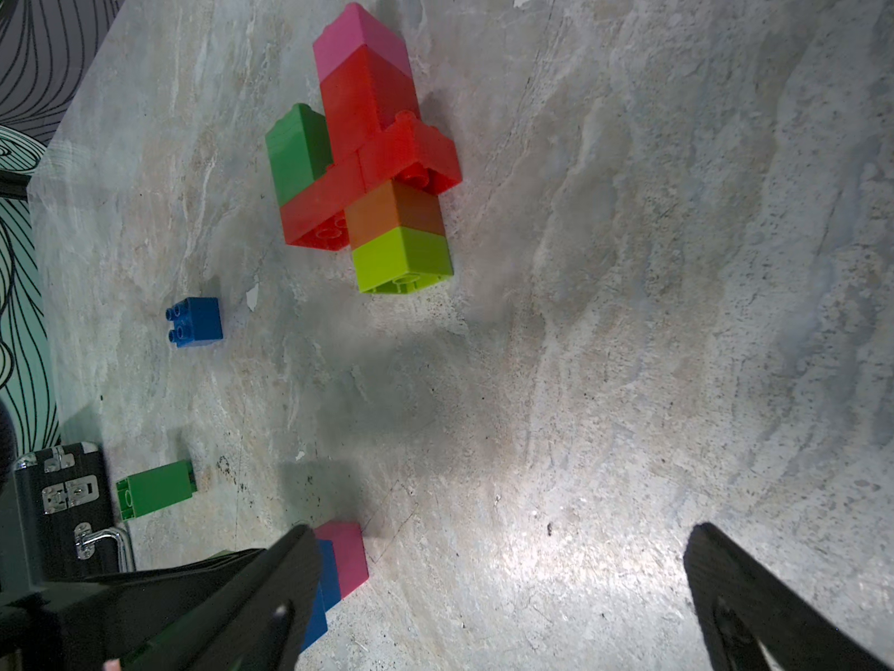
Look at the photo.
Whether the pink brick @ (355, 31) is to the gripper's right.
Answer:
no
Whether the small green lego brick @ (403, 260) is to the gripper's right.
Answer:
no
Whether the blue brick @ (194, 316) is to the gripper's right.
Answer:
no
Question for the scene: gripper goes 0.16 meters ahead in its facing direction — is the small green lego brick @ (403, 260) still beyond it?
Answer:
no
